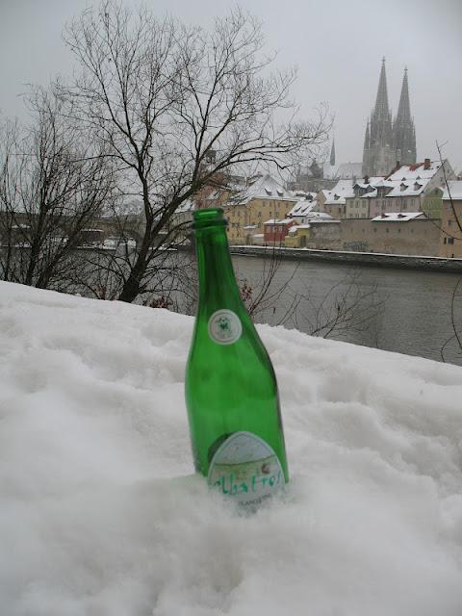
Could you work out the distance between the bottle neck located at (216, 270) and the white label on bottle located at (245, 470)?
7.1in.
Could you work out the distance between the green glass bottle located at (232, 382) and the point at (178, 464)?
3.6in.
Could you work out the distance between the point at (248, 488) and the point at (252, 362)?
4.5in.
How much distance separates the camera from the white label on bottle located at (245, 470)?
19.6in.
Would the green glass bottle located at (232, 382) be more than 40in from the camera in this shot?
No.
